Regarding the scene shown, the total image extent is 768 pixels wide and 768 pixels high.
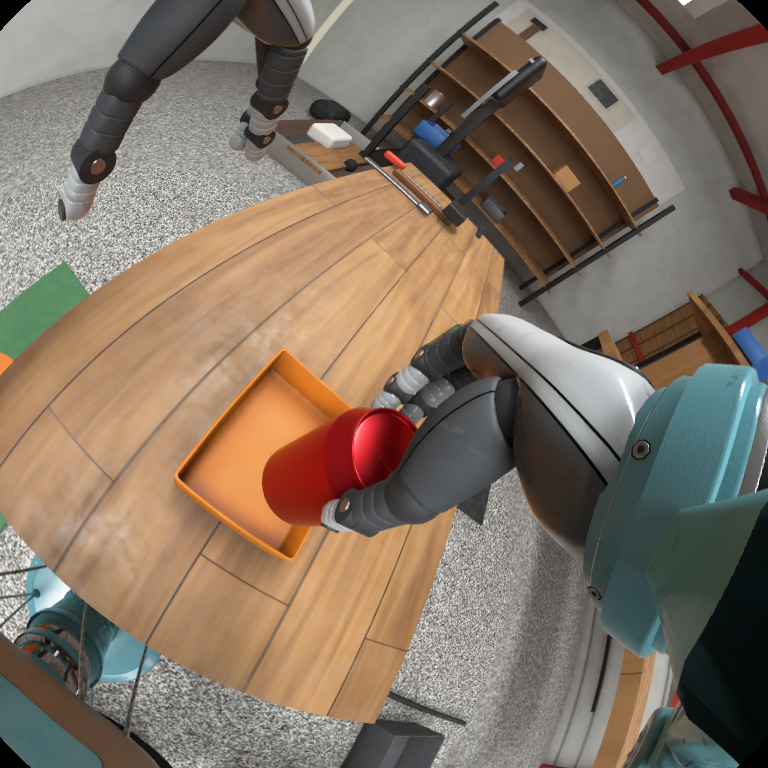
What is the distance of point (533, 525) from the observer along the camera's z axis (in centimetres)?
220.6

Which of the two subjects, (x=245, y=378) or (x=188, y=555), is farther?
(x=245, y=378)

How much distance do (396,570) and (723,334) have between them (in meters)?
2.298

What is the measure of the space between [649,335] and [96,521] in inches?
250.52

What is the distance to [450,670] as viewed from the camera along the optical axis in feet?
4.010

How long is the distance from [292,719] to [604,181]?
17.162ft

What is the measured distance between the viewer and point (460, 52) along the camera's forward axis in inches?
90.81

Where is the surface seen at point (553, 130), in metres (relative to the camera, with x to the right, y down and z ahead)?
(2.160, -3.231, 2.665)

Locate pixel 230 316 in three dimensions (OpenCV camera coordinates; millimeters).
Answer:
(-233, -103, 432)

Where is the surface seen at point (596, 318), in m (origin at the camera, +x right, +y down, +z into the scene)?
(3.801, -1.172, 4.655)

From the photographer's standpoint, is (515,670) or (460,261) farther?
(515,670)

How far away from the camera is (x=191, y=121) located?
1618 millimetres

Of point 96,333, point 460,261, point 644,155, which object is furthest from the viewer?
point 644,155

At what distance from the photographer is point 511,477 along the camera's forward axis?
7.363ft

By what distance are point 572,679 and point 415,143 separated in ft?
17.683

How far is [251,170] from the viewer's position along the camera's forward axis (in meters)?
1.820

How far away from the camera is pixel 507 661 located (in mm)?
1464

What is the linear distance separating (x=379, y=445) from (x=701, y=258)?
633.8cm

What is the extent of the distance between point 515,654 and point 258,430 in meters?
2.470

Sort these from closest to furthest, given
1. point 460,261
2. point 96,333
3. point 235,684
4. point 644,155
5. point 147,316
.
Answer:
1. point 235,684
2. point 96,333
3. point 147,316
4. point 460,261
5. point 644,155

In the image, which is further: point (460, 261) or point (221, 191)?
point (221, 191)

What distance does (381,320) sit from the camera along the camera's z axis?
64.4 cm

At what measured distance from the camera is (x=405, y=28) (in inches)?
98.22
